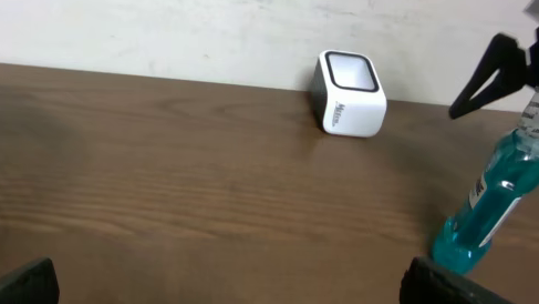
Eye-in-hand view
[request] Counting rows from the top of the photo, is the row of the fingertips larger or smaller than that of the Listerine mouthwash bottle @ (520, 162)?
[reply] larger
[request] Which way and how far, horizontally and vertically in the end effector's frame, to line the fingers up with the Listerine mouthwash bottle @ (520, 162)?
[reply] 218mm right, 52mm down
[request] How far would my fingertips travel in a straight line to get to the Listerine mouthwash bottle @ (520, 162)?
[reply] 277mm
